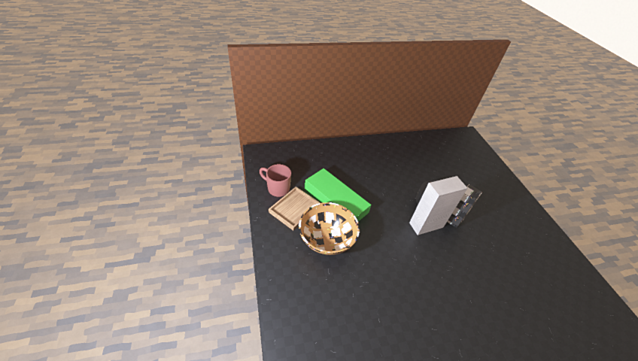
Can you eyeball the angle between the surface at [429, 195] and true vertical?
0 degrees.

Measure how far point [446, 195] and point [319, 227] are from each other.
37.9 centimeters.

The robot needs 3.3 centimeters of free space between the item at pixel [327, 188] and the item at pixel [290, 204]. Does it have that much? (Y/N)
N.

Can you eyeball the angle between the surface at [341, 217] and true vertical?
34 degrees.

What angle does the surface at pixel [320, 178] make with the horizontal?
0 degrees.

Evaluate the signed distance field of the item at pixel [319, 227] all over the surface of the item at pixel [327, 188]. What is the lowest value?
1.4 centimeters.

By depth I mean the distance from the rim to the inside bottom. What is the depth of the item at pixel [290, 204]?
1.3 centimeters.

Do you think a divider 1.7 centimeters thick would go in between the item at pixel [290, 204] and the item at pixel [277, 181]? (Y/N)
N.

